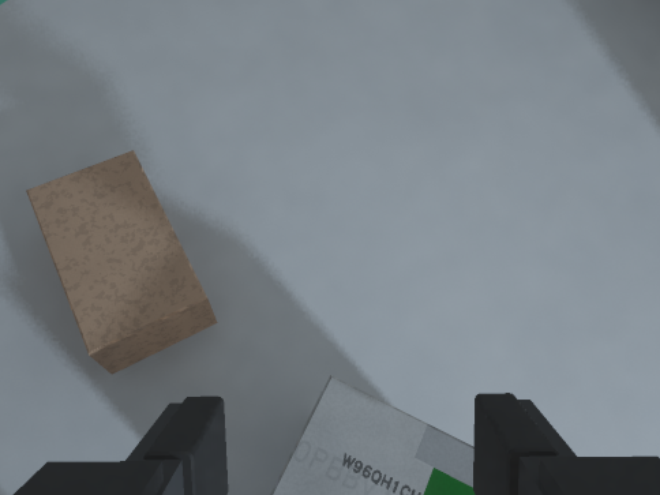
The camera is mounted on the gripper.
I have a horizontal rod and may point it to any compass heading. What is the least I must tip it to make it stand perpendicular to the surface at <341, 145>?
90 deg
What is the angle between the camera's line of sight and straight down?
28 deg
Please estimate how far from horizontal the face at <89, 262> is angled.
0 deg
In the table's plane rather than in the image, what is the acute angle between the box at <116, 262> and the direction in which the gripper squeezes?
60 deg
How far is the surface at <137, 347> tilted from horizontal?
90 deg
